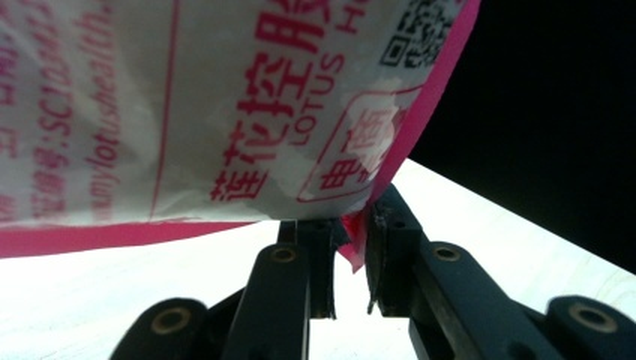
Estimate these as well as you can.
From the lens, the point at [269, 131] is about 5.9 cm away.
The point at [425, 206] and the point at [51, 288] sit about 25.4 cm from each other.
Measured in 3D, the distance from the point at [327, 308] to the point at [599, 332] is 5.1 cm.
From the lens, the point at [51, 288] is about 16.3 cm away.
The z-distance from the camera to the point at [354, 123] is 6.4 cm.
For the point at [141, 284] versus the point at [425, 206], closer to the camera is the point at [141, 284].
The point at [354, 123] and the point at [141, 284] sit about 16.3 cm from each other.
